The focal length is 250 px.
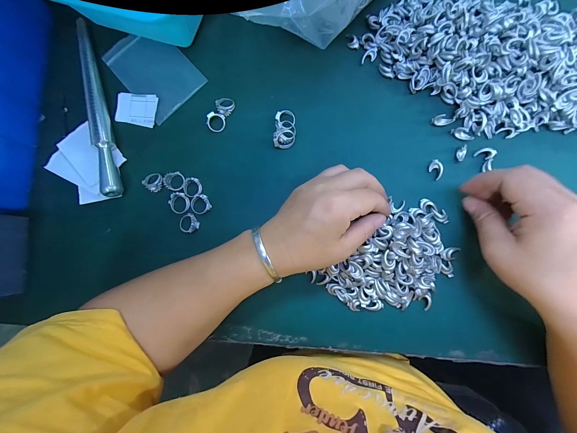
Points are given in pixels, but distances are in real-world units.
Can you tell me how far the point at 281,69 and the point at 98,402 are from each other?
33.8cm

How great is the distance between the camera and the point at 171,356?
0.706 ft

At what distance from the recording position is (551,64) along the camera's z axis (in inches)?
9.36

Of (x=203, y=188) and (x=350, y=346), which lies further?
(x=203, y=188)

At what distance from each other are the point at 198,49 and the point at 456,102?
302 mm

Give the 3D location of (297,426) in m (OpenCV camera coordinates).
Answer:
(0.006, 0.132, 0.156)

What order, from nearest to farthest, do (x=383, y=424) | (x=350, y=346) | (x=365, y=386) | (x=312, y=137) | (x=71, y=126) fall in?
(x=383, y=424) → (x=365, y=386) → (x=350, y=346) → (x=312, y=137) → (x=71, y=126)

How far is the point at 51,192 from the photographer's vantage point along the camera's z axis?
0.966 ft

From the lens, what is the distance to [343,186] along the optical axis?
0.211 metres

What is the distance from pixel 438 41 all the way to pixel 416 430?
1.149ft

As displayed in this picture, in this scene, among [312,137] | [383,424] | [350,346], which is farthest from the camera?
[312,137]

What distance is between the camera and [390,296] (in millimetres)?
247

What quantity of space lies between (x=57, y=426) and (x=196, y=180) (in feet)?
0.705

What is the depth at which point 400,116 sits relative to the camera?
0.270 m

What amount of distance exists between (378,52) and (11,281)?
52.8 cm

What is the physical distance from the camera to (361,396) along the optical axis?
0.630 ft

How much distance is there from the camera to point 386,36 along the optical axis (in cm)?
27.3

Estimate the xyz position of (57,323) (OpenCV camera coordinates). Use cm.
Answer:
(-17.4, 8.0, 18.6)

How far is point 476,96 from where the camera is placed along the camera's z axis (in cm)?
25.6

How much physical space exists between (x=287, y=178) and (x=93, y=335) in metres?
0.213

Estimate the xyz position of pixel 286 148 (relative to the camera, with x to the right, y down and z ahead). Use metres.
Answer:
(-0.002, -0.076, 0.278)

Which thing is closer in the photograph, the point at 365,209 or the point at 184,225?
the point at 365,209

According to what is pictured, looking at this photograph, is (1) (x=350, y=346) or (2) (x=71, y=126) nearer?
(1) (x=350, y=346)
